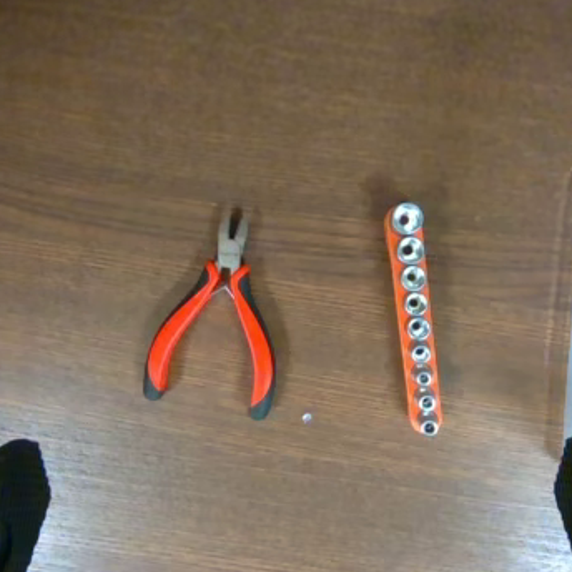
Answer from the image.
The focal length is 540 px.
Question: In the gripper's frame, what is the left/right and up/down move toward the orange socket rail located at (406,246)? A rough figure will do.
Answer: right by 5 cm and down by 4 cm

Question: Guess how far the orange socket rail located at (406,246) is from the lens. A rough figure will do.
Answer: about 28 cm

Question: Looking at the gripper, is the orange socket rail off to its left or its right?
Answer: right

